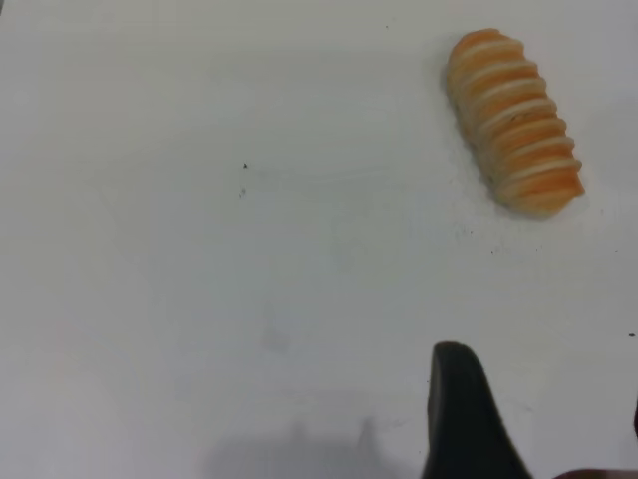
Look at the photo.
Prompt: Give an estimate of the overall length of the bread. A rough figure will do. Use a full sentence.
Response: Tip to tip, the bread measures about 15 centimeters.

